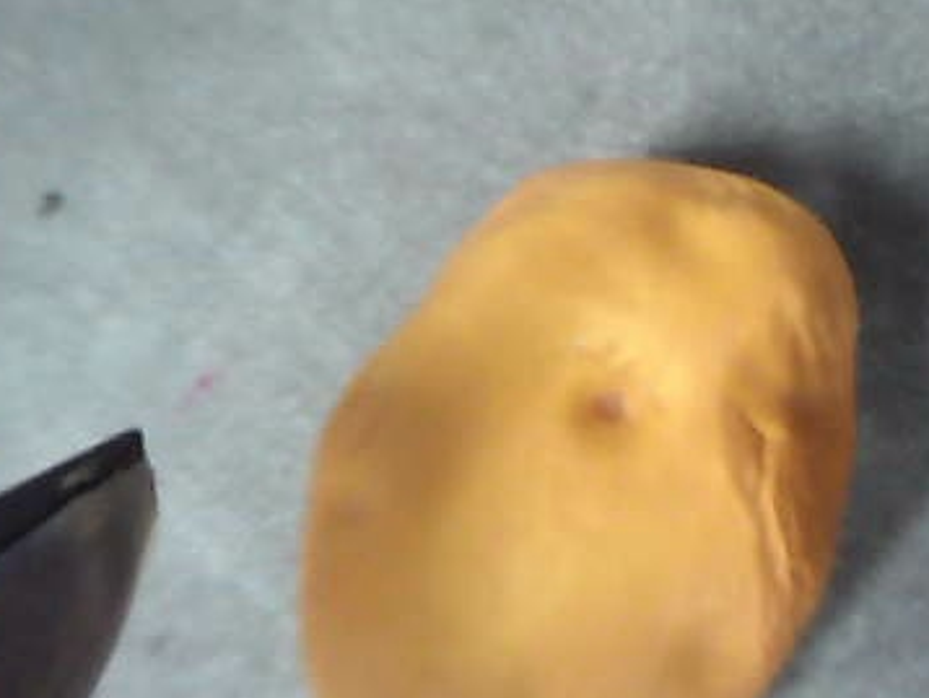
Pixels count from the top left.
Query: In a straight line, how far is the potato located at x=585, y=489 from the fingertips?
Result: The fingertips are 0.4 in from the potato located at x=585, y=489.
